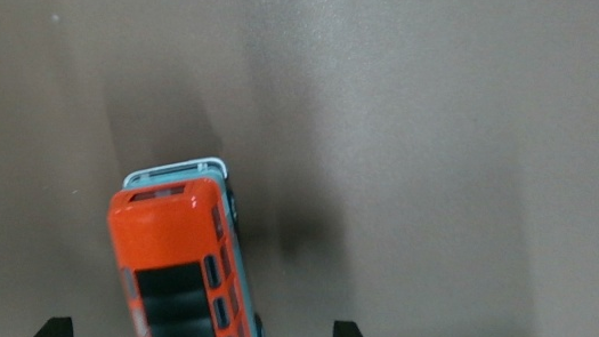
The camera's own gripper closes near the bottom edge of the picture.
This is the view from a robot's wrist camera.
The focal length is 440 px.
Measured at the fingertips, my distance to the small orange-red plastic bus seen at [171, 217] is 4cm.
